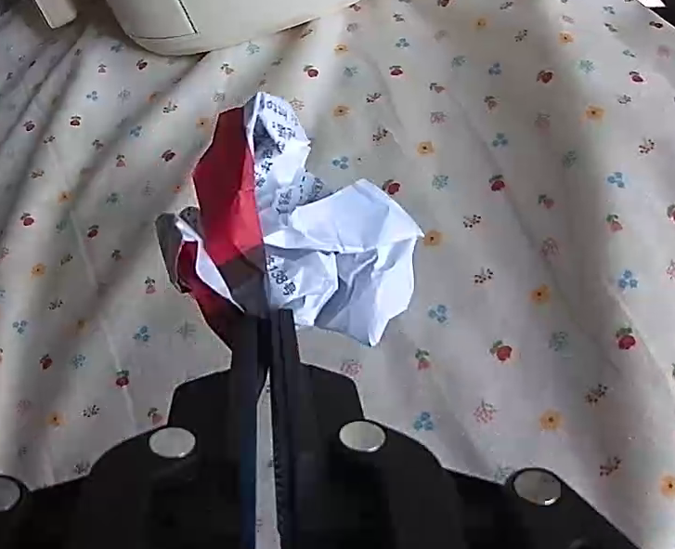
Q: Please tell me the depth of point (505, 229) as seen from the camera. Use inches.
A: Roughly 8.7 in
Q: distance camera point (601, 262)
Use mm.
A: Roughly 194 mm
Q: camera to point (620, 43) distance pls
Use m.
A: Roughly 0.241 m
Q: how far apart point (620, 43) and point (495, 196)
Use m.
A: Roughly 0.110 m
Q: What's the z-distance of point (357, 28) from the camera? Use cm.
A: Roughly 30.0 cm
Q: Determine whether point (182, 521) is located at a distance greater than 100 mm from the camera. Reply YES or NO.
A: NO
